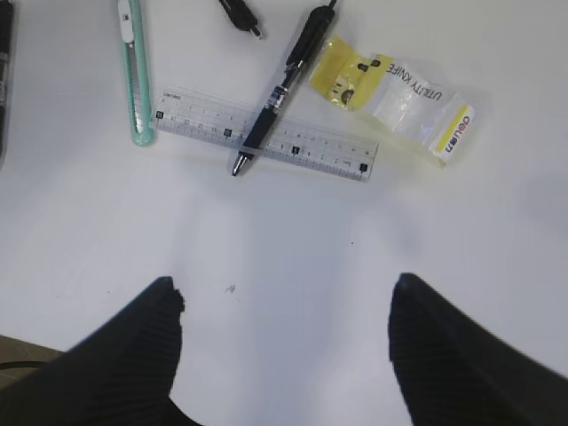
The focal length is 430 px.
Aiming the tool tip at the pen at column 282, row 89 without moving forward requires 0.5 centimeters to the right and 1.4 centimeters up.
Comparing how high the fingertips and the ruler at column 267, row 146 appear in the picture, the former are lower.
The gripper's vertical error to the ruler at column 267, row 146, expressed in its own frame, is 2.4 centimeters down.
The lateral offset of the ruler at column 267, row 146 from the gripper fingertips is 0.6 centimeters to the left.
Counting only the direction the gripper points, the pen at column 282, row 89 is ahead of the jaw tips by 21.7 centimeters.
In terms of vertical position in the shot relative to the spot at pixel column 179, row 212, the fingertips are further down.
